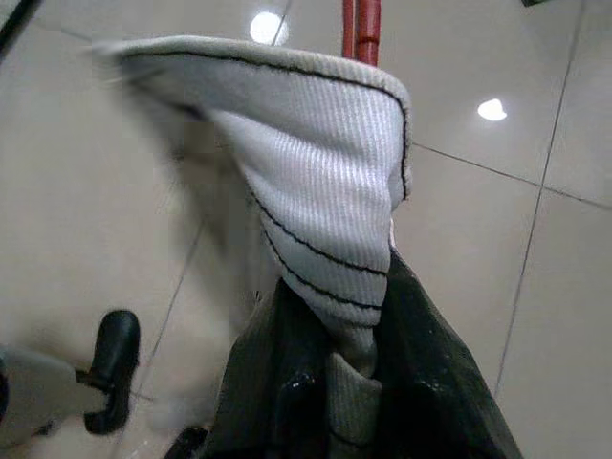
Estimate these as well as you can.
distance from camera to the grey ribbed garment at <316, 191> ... 61 mm
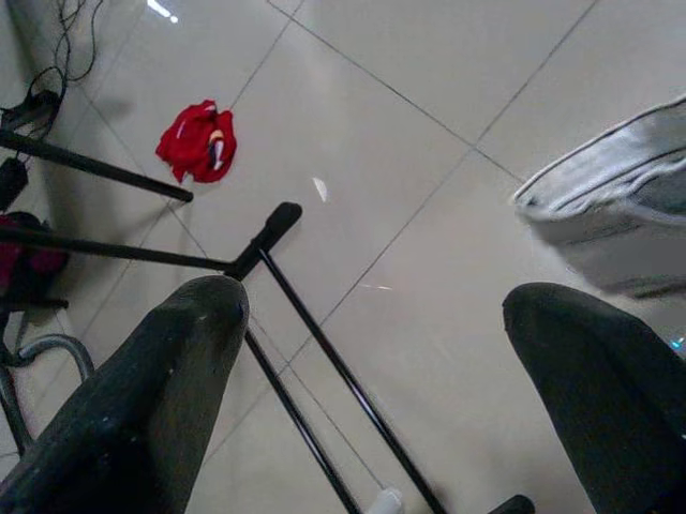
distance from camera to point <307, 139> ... 948 mm
